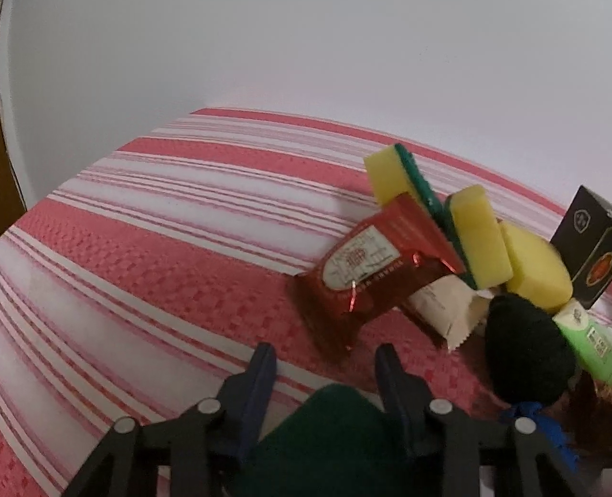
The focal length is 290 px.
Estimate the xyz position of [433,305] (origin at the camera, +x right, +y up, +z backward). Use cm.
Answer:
(6.8, -3.0, -14.5)

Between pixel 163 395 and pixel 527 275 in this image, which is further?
pixel 527 275

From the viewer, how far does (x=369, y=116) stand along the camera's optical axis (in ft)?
1.50

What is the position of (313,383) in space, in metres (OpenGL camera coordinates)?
(0.003, -0.067, -0.135)

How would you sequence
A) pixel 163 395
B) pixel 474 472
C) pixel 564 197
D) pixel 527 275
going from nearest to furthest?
1. pixel 474 472
2. pixel 163 395
3. pixel 527 275
4. pixel 564 197

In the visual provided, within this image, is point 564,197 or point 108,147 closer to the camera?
point 564,197

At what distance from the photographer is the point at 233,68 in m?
0.45

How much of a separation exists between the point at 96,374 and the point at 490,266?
0.24m

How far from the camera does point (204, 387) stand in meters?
0.13

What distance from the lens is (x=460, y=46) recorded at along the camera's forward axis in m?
0.33

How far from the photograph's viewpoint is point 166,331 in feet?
0.50

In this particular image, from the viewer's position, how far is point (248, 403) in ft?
0.27

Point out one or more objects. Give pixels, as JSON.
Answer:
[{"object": "red-and-white striped cloth", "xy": [142, 219]}]

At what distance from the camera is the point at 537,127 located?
14.25 inches

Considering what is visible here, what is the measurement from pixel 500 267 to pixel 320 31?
1.444 feet

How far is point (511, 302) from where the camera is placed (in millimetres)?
125

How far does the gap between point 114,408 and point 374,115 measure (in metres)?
0.51

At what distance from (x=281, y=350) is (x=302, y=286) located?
3.9 cm
